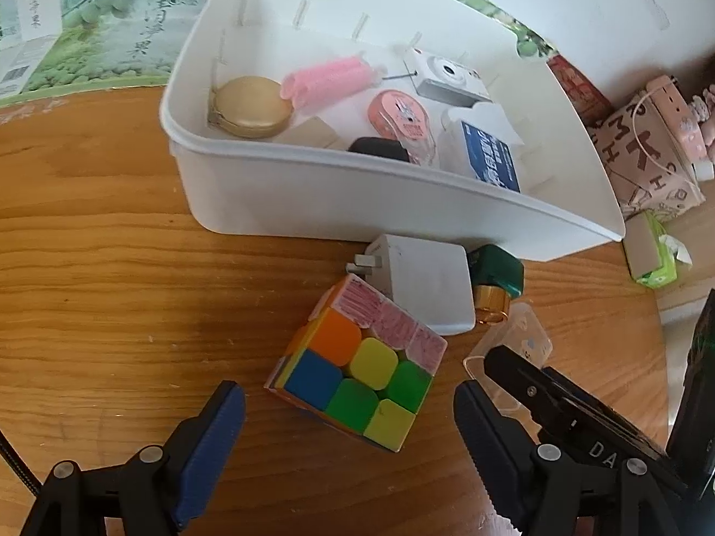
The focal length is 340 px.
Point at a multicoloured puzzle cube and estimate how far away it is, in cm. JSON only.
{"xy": [362, 375], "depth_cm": 12.5}
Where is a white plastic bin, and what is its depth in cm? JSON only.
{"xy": [291, 195], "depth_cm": 13.4}
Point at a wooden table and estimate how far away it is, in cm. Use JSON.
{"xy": [73, 287], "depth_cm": 13.5}
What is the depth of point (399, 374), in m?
0.13
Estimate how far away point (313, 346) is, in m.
0.12
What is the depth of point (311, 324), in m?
0.14
